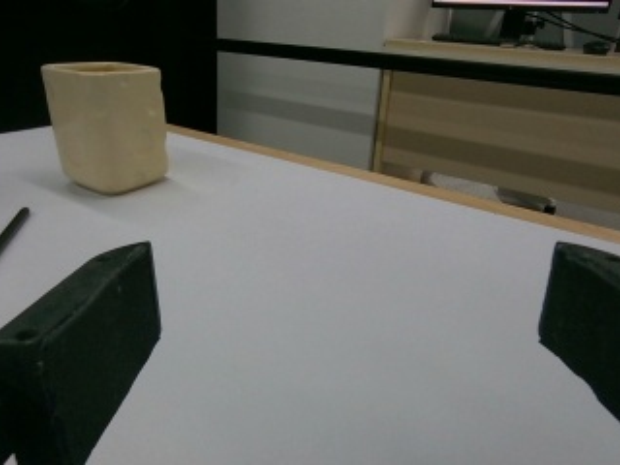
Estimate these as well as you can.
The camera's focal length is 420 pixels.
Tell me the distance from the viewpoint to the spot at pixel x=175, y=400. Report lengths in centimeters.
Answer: Roughly 19.0 cm.
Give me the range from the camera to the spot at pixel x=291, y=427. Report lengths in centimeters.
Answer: The camera is 18.0 cm from the spot at pixel x=291, y=427.
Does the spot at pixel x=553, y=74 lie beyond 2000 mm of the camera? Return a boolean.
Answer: False
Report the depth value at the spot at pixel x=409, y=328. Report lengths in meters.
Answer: It's 0.245 m away.
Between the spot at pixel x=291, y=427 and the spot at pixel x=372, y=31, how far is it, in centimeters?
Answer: Straight line: 146.1 cm.
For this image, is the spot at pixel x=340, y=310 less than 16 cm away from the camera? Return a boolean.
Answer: False
